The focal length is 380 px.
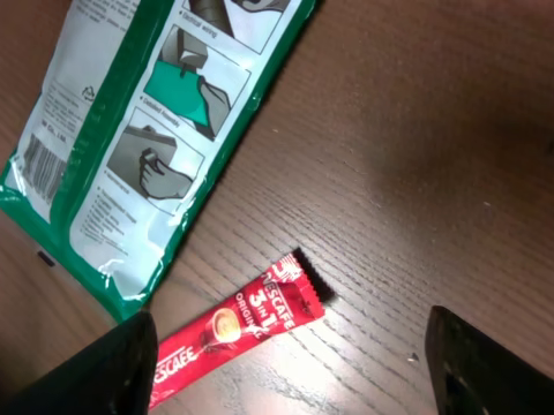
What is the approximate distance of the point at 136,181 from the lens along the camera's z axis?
0.675 ft

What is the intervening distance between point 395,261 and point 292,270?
4.9 centimetres

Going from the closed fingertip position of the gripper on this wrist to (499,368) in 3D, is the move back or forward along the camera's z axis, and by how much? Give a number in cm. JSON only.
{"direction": "back", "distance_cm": 3.4}

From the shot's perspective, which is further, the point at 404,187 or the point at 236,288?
the point at 236,288

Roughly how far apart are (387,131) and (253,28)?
0.258ft

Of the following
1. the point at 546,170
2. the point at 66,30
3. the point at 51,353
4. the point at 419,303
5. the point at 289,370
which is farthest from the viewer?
the point at 51,353

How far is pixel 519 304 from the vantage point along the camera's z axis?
15.2 centimetres

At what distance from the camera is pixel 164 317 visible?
0.741 feet

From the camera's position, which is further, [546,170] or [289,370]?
[289,370]

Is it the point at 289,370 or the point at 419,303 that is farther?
the point at 289,370

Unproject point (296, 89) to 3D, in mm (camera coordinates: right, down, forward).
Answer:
(9, -57, 181)

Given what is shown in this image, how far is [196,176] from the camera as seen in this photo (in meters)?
0.20

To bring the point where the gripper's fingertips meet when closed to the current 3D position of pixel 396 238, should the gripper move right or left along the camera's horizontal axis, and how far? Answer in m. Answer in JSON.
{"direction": "right", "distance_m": 0.052}

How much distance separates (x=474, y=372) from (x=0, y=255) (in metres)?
0.33

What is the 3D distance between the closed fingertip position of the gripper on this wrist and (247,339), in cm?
10.3

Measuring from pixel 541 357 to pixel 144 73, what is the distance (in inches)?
8.98

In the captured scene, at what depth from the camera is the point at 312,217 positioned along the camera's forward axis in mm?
184

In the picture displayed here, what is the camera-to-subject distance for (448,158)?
0.16 m

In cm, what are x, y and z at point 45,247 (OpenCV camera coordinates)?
(-15.2, 2.6, 24.7)

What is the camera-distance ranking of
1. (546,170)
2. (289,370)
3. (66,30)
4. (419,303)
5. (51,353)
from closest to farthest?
(546,170) < (419,303) < (289,370) < (66,30) < (51,353)

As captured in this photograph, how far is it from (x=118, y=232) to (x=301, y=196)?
10.8 cm

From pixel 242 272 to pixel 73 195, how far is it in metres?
0.11

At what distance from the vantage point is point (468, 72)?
0.498ft

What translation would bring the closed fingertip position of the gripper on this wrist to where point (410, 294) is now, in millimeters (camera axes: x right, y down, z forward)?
(59, 5, 74)

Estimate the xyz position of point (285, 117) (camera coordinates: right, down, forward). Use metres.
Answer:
(0.004, -0.045, 0.184)

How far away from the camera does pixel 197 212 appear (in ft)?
0.69

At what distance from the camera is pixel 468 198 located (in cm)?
15.6
